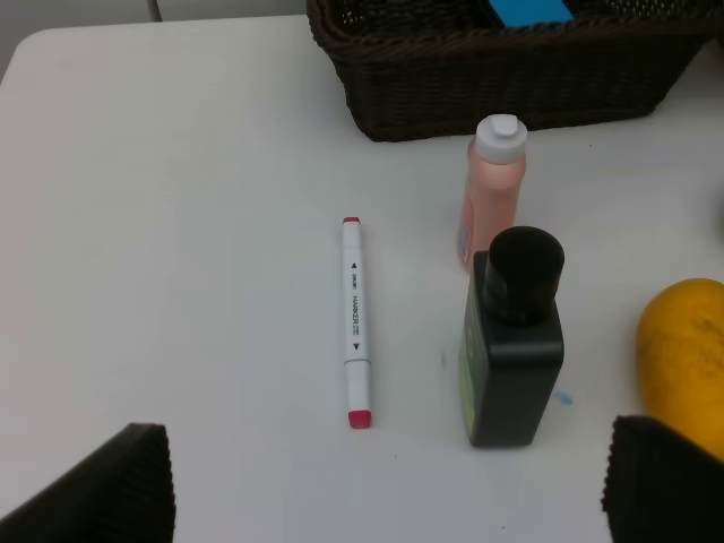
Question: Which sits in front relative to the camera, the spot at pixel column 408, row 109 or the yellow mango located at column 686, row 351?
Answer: the yellow mango located at column 686, row 351

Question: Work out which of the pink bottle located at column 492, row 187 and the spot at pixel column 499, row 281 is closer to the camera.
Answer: the spot at pixel column 499, row 281

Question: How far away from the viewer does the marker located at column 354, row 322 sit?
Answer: 0.42 m

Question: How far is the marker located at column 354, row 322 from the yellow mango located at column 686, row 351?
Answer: 0.18 m

